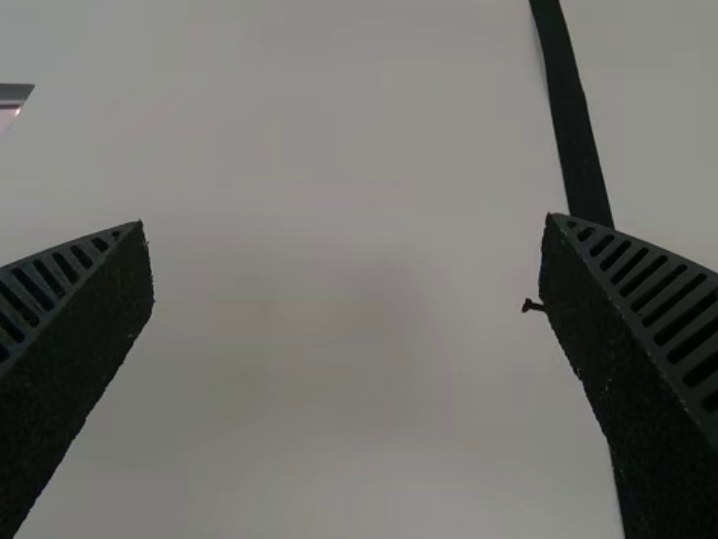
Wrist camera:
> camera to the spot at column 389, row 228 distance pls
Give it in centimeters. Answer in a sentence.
Its depth is about 34.4 centimetres.
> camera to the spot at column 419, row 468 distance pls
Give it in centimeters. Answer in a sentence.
Its depth is about 27.0 centimetres.
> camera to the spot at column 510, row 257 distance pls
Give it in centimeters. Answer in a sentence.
Its depth is about 33.1 centimetres.
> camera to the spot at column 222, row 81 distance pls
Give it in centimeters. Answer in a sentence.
Its depth is about 42.0 centimetres.
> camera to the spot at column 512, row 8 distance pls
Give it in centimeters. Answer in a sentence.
Its depth is about 46.4 centimetres.
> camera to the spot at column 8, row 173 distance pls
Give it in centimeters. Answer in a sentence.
Its depth is about 37.5 centimetres.
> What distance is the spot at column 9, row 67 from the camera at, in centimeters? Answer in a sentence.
Its depth is about 43.3 centimetres.
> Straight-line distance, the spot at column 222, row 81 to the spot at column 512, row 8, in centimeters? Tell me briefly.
About 23.7 centimetres, straight-line.
